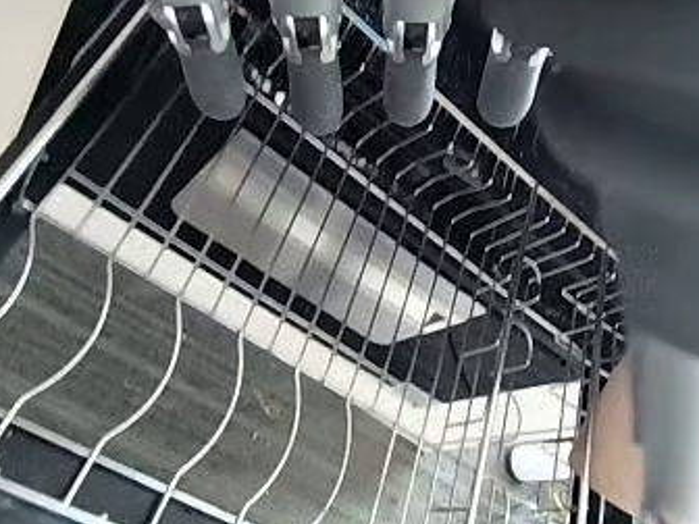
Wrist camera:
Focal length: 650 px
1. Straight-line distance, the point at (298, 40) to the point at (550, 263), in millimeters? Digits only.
420
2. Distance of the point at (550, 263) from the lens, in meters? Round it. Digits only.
0.52
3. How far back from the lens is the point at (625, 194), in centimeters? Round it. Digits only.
7
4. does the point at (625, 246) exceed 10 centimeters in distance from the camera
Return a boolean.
false
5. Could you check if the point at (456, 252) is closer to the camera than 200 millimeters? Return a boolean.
false
